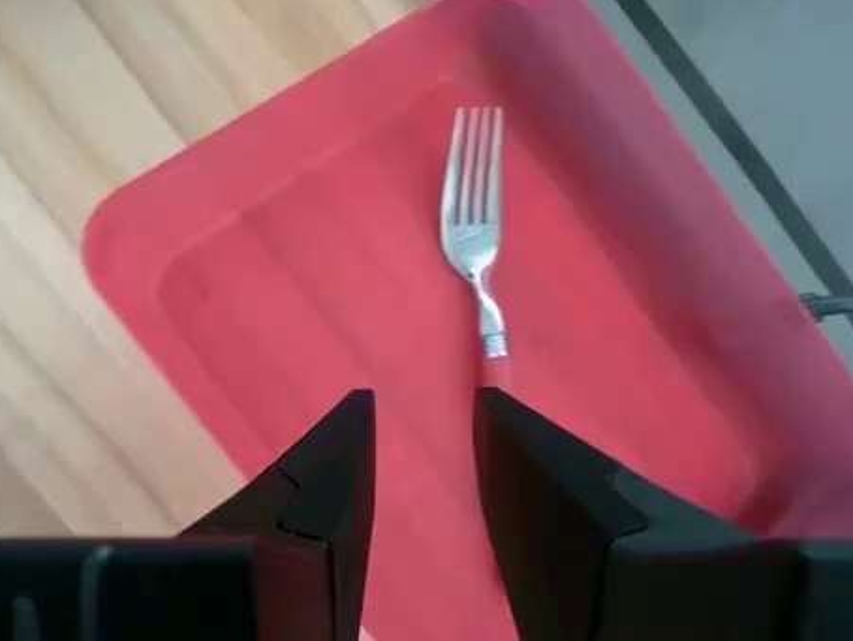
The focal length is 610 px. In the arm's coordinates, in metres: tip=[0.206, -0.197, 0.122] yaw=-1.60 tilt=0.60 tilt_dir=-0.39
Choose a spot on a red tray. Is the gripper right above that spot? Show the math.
Red tray: at (279, 284)
Spot straight below the gripper: (321, 418)
Gap right in the picture: about -0.018 m
Gap up in the picture: about 0.050 m
Picture right, in the arm's axes = (cos(yaw), sin(yaw)) = (cos(-1.60), sin(-1.60)) = (-0.029, -1.000)
Picture up, in the arm's axes = (-sin(yaw), cos(yaw)) = (1.000, -0.029)
Move = gap right * picture right + gap up * picture up = -0.018 * (-0.029, -1.000) + 0.050 * (1.000, -0.029) = (0.051, 0.017) m
Goal = tip + move = (0.206, -0.197) + (0.051, 0.017) = (0.257, -0.180) m
Length of the move = sqrt(0.051^2 + 0.017^2) = 0.054 m
Lined up (within 0.02 m)? 0.054 >= 0.02, so no
